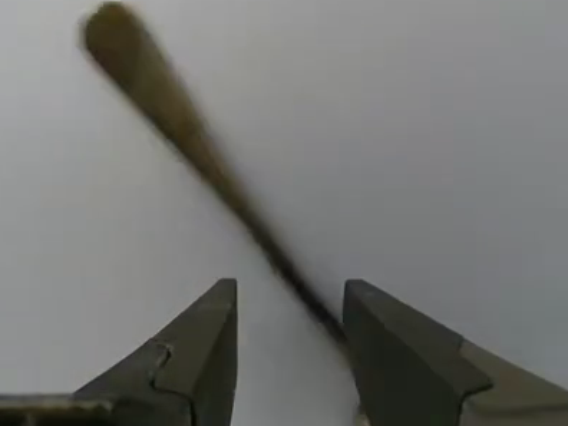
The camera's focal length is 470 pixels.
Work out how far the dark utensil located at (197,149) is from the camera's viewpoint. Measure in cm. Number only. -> 12.2
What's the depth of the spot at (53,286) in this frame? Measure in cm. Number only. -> 13.7
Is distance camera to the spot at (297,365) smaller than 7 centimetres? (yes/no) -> no
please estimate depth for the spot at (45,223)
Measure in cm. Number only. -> 13.5
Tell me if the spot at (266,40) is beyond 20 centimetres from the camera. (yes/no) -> no
